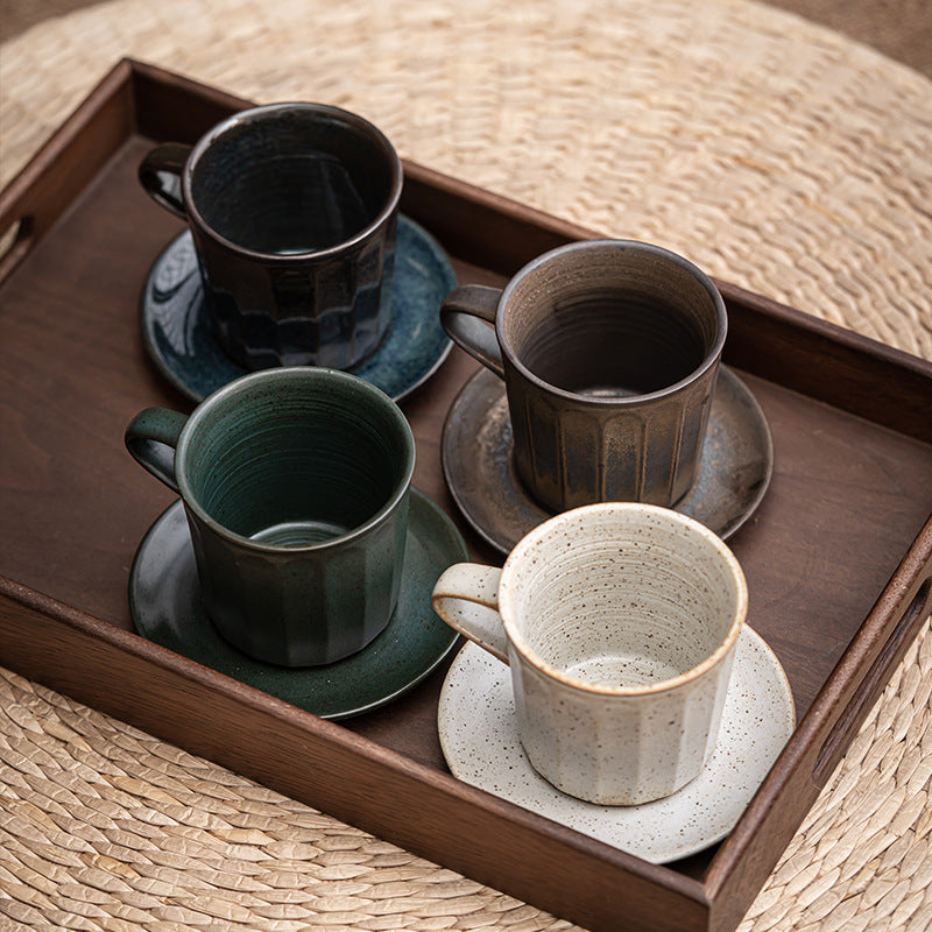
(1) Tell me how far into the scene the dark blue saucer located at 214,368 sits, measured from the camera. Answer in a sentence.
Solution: In this image, the depth of the dark blue saucer located at 214,368 is roughly 1076 millimetres.
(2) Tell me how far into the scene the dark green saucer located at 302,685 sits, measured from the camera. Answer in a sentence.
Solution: In this image, the depth of the dark green saucer located at 302,685 is roughly 975 millimetres.
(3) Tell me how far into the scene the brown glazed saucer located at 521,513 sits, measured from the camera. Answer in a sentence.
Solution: In this image, the depth of the brown glazed saucer located at 521,513 is roughly 1028 millimetres.
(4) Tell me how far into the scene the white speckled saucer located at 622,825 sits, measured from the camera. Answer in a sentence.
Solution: In this image, the depth of the white speckled saucer located at 622,825 is roughly 932 millimetres.
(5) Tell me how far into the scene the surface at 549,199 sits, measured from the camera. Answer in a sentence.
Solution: In this image, the depth of the surface at 549,199 is roughly 1194 millimetres.
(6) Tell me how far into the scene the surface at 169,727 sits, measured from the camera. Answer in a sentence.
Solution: In this image, the depth of the surface at 169,727 is roughly 990 millimetres.
